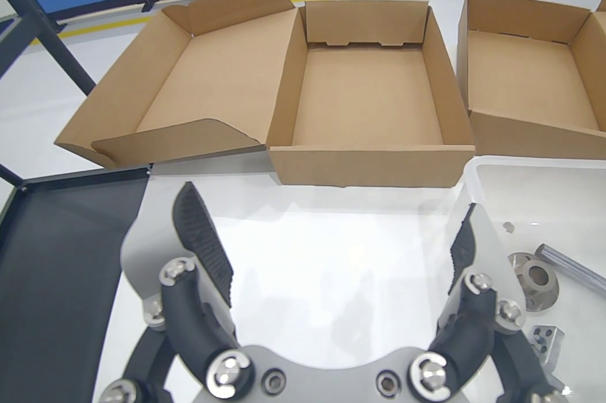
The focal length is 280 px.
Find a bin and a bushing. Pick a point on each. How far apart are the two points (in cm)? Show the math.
Bin: at (471, 168), depth ~ 23.1 cm
Bushing: at (531, 277), depth ~ 25.9 cm
Offset in the image plane ~ 13.1 cm
Depth offset = 25.9 - 23.1 = 2.8 cm
Distance = sqrt(offset in the image plane**2 + depth offset**2) = sqrt(13.1**2 + 2.8**2) = 13.4 cm
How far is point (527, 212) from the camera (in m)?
0.292
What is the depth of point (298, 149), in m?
0.279
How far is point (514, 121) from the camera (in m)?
0.289
